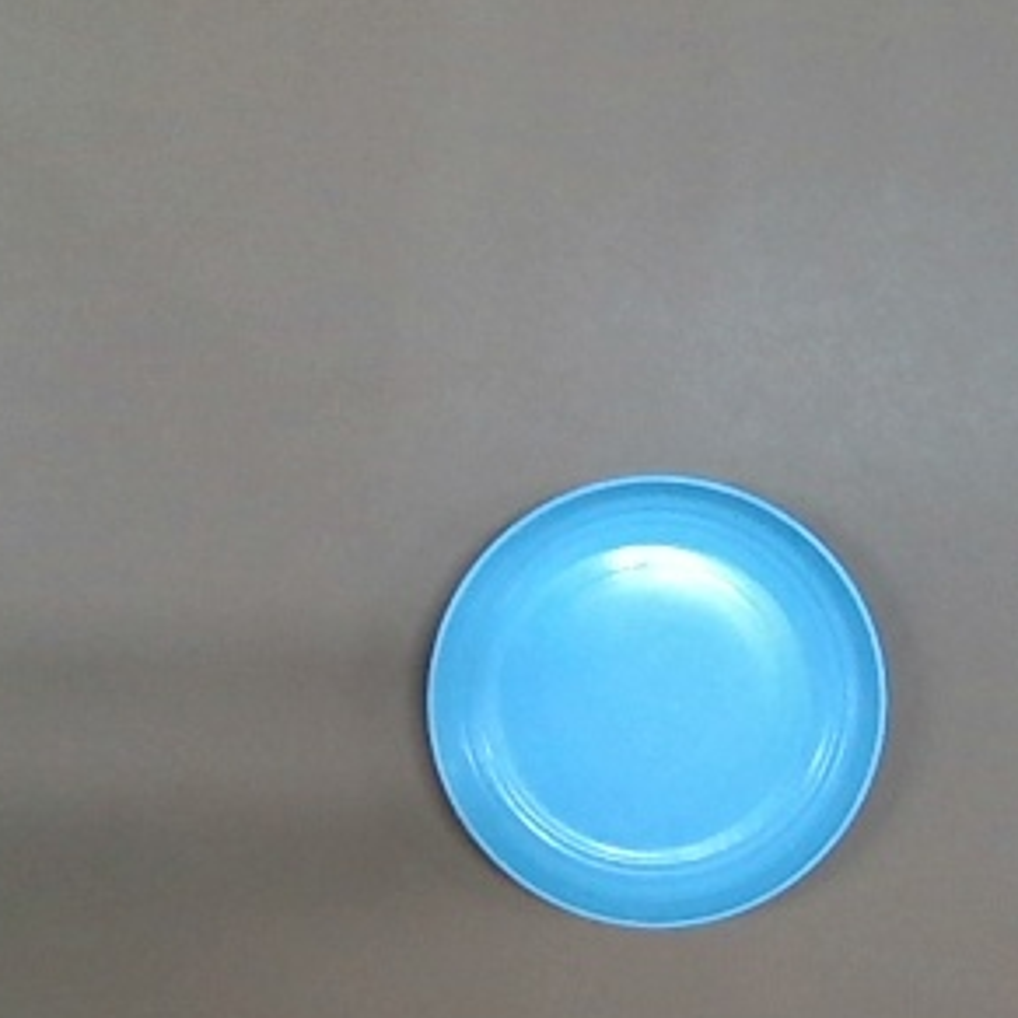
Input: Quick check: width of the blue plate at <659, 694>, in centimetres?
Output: 19.7
